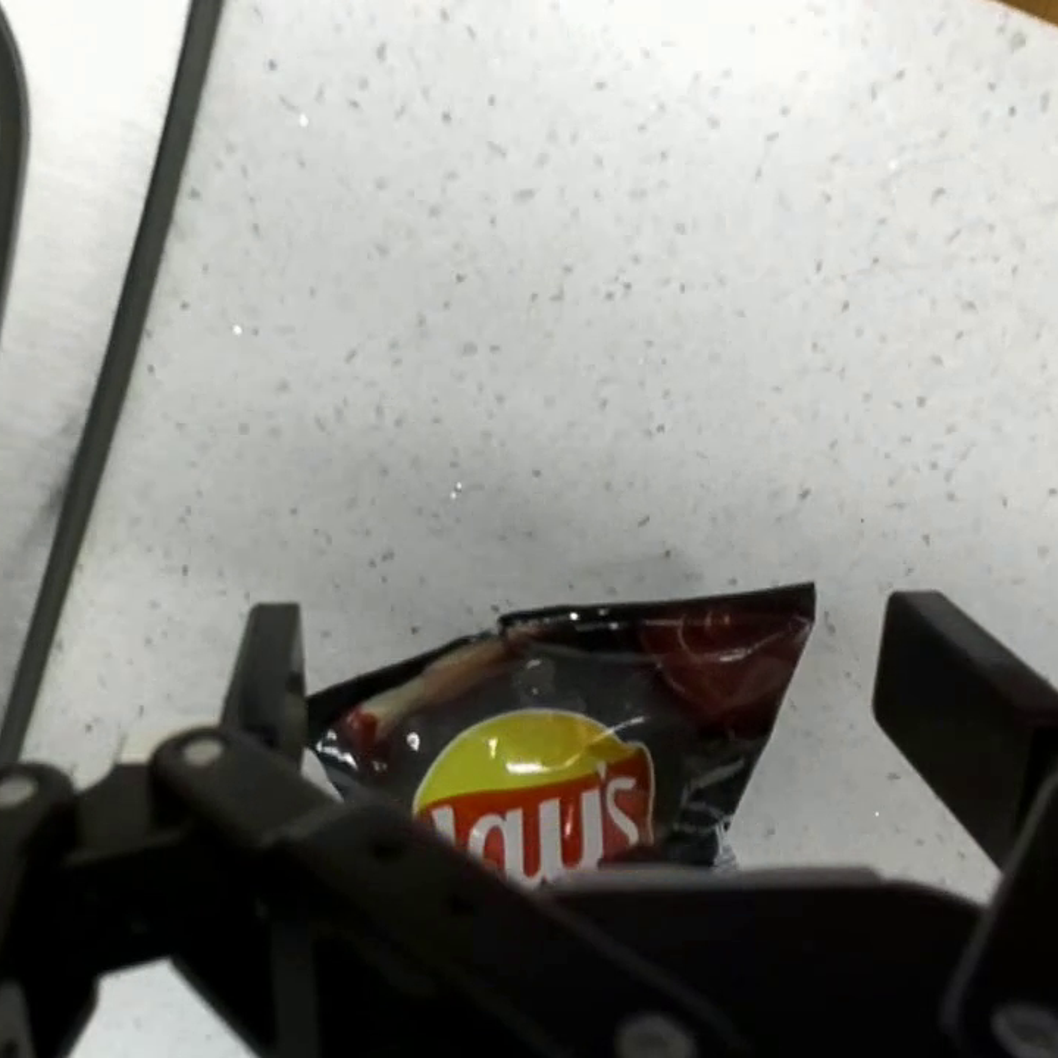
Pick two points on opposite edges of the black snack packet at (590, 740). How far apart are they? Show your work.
Real size ≈ 10.1 cm
Edge pixels: (326, 767), (772, 723)
Size in the image = √((772 - 326)² + (767 - 723)²) = 448 px
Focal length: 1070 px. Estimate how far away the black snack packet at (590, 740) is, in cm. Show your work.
Distance = focal length · real size / size in the image = 1070 · 10.1 / 448 = 24.1 cm
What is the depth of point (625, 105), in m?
0.24
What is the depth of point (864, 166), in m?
0.24
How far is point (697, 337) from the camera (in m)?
0.26
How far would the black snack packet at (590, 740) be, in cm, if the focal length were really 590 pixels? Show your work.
Distance = focal length · real size / size in the image = 590 · 10.1 / 448 = 13.3 cm
